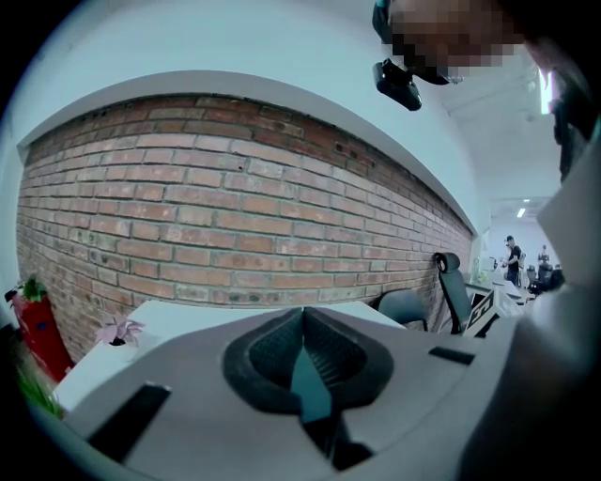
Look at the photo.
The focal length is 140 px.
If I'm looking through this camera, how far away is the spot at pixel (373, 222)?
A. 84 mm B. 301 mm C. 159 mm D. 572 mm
D
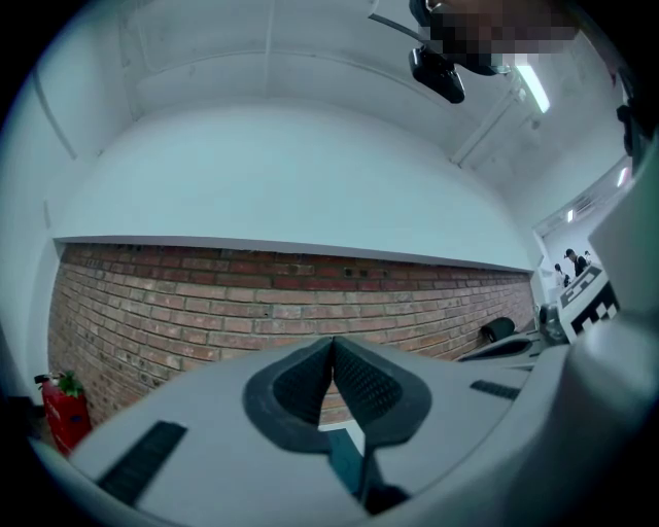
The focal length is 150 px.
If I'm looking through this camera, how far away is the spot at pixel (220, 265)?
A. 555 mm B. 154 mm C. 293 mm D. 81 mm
A
